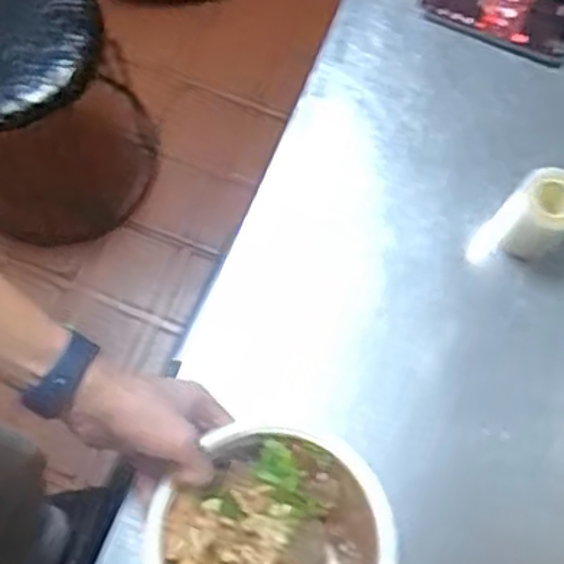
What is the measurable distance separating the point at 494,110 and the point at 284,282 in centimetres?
25.5

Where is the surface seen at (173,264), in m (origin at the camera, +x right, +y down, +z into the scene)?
(-0.191, -0.031, 1.553)

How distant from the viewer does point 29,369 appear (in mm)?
566

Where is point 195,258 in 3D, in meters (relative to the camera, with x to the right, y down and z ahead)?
(-0.153, -0.041, 1.557)

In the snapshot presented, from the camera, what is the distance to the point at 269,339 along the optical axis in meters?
0.74

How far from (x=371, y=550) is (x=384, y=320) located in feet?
0.61

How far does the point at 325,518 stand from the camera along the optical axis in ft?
2.12

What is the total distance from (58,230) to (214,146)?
1.047 ft

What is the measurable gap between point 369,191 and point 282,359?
0.17m

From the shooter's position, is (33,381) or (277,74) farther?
(277,74)

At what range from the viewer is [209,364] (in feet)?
2.41

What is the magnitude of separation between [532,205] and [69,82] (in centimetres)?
68.3

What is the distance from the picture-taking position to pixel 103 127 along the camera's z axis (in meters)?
1.61

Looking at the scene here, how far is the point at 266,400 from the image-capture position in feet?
2.38

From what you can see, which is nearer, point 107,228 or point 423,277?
point 423,277

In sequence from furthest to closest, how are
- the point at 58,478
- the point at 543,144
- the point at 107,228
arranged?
1. the point at 107,228
2. the point at 58,478
3. the point at 543,144

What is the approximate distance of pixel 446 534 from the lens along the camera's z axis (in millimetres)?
701

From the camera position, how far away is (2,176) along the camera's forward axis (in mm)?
1588

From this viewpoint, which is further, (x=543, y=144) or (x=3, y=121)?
(x=3, y=121)

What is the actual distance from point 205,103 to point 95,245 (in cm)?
33.6

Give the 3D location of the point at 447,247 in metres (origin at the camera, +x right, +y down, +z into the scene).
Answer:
(0.143, -0.030, 0.763)

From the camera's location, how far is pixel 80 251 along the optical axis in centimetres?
154.8

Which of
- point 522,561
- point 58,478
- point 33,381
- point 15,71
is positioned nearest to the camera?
point 33,381
